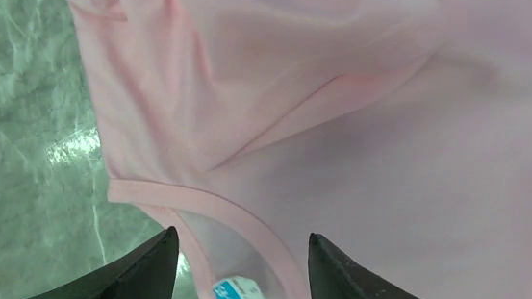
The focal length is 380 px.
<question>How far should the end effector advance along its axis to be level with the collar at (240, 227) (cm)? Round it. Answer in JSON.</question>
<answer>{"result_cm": 5}</answer>
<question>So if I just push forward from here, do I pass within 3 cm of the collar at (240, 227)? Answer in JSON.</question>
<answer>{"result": false}</answer>
